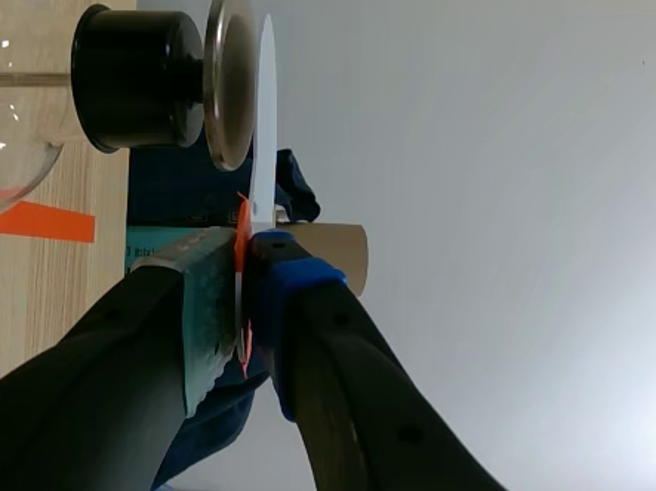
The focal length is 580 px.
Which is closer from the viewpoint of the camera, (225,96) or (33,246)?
(225,96)

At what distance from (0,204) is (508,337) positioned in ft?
4.242

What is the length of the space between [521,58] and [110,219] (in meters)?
0.724

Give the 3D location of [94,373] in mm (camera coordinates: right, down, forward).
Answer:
(-30, 16, 72)

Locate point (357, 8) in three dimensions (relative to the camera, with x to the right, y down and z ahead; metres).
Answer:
(0.044, -0.358, 0.867)

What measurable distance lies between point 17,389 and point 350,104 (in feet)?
3.074

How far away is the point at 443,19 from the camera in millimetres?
880

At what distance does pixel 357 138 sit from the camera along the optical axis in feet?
3.300

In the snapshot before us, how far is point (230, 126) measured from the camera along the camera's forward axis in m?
0.146

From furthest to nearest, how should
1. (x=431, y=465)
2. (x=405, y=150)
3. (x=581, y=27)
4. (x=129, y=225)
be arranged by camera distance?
(x=405, y=150), (x=581, y=27), (x=129, y=225), (x=431, y=465)

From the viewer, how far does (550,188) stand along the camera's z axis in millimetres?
1065

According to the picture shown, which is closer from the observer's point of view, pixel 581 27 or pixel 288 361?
pixel 288 361

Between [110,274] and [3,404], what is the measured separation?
402 mm

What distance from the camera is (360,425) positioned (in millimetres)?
67

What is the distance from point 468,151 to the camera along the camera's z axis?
3.351 feet

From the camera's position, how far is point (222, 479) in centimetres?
183.5

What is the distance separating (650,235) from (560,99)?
36.1cm

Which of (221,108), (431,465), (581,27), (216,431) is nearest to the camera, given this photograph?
(431,465)

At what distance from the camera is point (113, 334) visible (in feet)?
0.261

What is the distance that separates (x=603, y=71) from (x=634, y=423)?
1020 mm

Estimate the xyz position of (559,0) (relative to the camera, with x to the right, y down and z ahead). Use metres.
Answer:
(0.341, -0.363, 0.861)

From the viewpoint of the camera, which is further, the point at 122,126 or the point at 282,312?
the point at 122,126

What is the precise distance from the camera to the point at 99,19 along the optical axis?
14.4 cm
